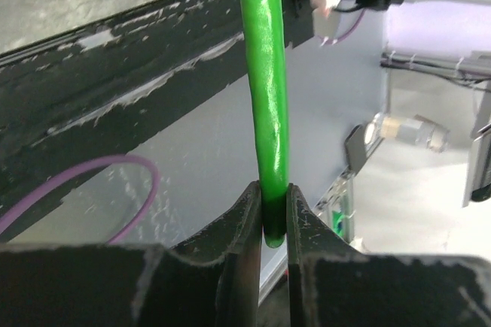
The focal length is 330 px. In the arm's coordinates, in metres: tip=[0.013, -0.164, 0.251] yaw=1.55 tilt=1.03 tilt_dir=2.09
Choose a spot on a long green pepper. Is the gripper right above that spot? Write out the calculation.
Long green pepper: at (270, 96)
Where the gripper would land: (52, 102)
Error right in the picture ~ -0.003 m
Error up in the picture ~ 0.044 m
Picture right, in the arm's axes = (cos(yaw), sin(yaw)) = (cos(1.55), sin(1.55)) = (0.021, 1.000)
Picture up, in the arm's axes = (-sin(yaw), cos(yaw)) = (-1.000, 0.021)
Move = error right * picture right + error up * picture up = -0.003 * (0.021, 1.000) + 0.044 * (-1.000, 0.021) = (-0.044, -0.002) m
New position = tip + move = (0.013, -0.164) + (-0.044, -0.002) = (-0.031, -0.166) m
Distance to move = sqrt((-0.044)**2 + (-0.002)**2) = 0.044 m
Lined up (within 0.02 m)? 0.044 >= 0.02, so no
